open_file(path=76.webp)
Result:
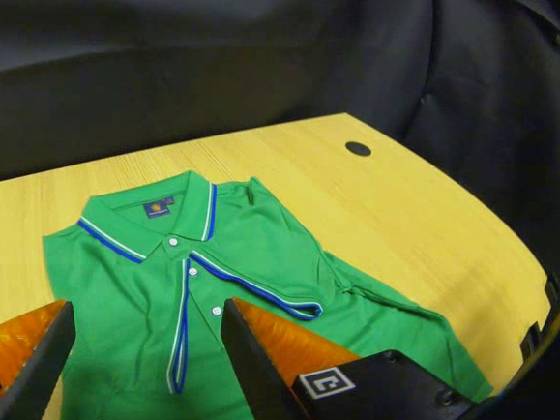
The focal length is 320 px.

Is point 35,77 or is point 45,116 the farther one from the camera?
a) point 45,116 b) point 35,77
a
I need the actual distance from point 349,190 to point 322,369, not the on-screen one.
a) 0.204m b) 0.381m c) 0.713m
b
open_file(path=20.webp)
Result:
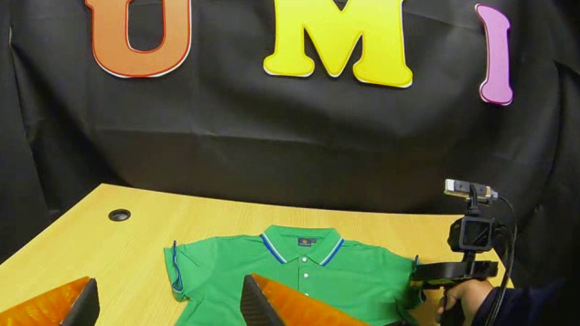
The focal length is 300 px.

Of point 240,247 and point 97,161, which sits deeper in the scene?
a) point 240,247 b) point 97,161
b
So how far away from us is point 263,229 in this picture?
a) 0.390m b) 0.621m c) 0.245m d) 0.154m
b
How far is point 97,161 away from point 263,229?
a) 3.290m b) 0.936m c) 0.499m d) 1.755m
c
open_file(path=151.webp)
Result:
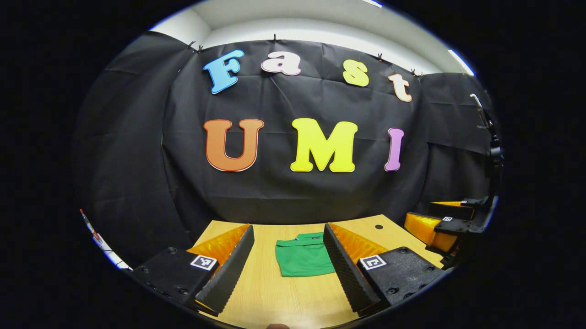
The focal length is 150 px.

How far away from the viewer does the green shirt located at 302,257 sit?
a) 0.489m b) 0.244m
a
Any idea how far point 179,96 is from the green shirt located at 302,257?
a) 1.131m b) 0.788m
a
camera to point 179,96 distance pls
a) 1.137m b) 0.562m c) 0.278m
b
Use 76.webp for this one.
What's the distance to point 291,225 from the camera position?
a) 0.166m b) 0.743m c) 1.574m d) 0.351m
d
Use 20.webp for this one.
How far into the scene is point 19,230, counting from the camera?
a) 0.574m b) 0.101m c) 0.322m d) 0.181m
a
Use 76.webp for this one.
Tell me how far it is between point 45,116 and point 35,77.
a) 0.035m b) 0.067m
b
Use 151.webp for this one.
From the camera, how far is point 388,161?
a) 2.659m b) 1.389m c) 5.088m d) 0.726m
d
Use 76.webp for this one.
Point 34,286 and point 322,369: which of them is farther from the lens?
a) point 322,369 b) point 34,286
b
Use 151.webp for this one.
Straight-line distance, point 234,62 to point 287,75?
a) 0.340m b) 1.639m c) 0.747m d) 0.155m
a
